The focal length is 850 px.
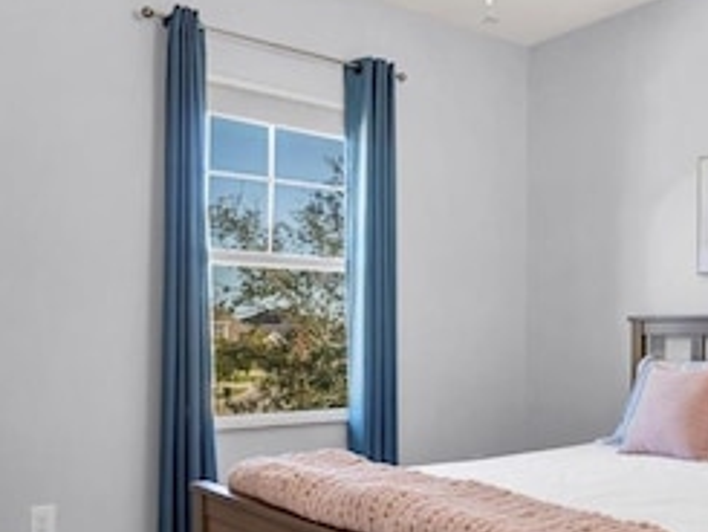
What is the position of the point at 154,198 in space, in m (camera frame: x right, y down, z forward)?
(-0.74, -0.25, 3.57)

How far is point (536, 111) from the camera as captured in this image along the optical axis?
15.0 ft

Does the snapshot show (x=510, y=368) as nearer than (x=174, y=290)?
No

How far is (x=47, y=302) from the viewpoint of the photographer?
3338 mm

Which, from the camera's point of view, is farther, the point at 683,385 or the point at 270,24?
the point at 270,24

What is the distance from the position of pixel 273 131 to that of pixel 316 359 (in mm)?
1032

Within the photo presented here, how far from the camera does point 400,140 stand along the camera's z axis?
4.20m

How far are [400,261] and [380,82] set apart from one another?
828mm

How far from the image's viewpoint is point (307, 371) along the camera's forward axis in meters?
3.96

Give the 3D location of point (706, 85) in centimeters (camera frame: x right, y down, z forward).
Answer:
(156, -80, 361)

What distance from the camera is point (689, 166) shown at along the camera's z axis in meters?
3.66

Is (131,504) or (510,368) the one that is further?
(510,368)

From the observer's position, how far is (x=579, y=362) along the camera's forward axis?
4.16 metres

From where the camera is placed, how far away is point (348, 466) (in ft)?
7.94

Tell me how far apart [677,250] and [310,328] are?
172cm

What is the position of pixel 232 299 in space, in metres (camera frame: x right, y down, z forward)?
(-0.49, 0.15, 3.82)

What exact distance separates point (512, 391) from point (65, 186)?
7.69 feet

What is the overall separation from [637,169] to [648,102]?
1.02 ft

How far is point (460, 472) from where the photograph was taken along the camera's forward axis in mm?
2713

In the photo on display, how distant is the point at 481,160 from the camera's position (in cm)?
444

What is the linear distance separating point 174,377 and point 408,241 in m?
1.32
